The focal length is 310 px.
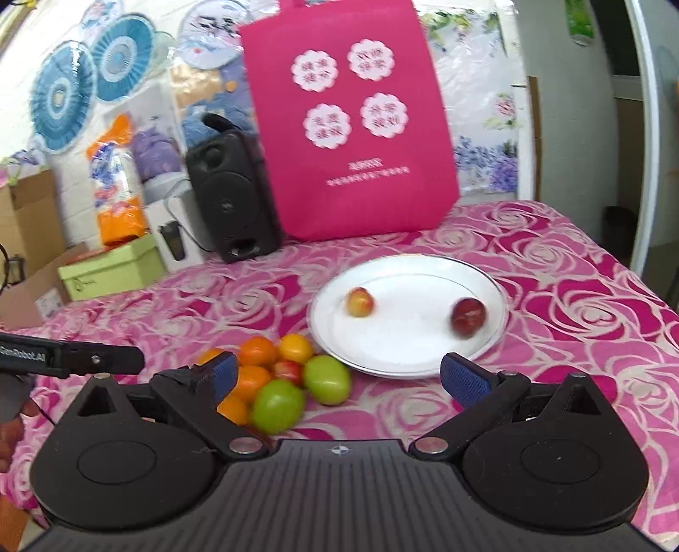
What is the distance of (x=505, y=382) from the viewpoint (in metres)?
0.081

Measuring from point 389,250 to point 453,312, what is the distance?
189mm

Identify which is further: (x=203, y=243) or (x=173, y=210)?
(x=203, y=243)

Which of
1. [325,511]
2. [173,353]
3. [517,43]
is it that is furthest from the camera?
[517,43]

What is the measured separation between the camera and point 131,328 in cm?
40.3

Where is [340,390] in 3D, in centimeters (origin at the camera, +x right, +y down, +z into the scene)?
(0.0, 9.0, 23.7)

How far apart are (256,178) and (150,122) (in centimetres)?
32.2

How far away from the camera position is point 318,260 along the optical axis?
0.479m

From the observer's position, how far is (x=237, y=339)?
13.86 inches

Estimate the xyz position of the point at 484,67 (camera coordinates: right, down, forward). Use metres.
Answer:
(0.278, -0.401, 0.467)

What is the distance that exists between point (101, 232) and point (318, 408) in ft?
2.044

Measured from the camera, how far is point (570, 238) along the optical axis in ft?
1.251

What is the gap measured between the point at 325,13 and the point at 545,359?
21.70 inches

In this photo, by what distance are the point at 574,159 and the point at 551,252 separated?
1.559 meters

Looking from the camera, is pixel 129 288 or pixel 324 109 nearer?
pixel 324 109

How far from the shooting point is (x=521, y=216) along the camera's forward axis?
476 millimetres

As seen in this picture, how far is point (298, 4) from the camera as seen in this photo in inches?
15.41

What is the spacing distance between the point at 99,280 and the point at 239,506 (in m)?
0.697

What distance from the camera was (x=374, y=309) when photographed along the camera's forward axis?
0.348 metres

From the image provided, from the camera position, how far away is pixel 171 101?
0.513 metres

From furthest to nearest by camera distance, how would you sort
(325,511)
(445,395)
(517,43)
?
(517,43)
(445,395)
(325,511)

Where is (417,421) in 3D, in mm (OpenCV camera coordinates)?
(57, 107, 211)
